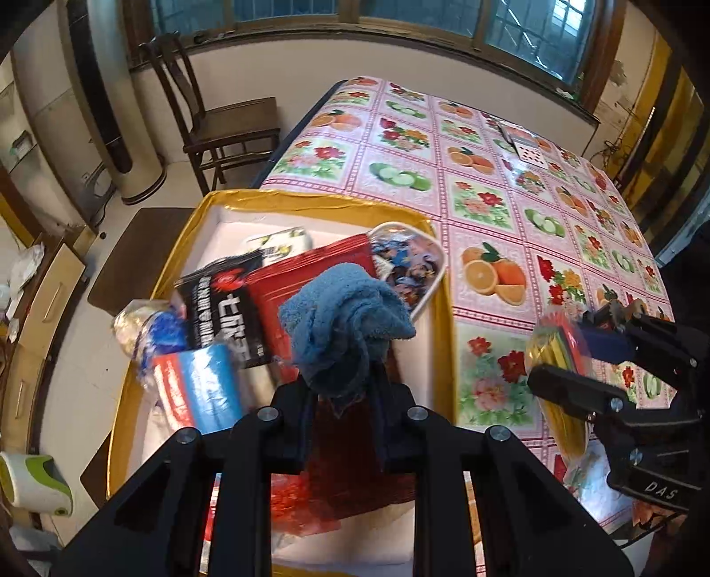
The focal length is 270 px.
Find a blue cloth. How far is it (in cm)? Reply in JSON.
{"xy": [341, 321], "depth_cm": 9.6}
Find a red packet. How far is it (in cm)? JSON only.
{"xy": [274, 283], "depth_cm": 16.5}
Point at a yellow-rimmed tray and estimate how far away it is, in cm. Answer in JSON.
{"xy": [321, 207], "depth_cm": 25.9}
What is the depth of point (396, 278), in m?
0.197
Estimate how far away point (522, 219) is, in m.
0.328
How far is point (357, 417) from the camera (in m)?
0.138
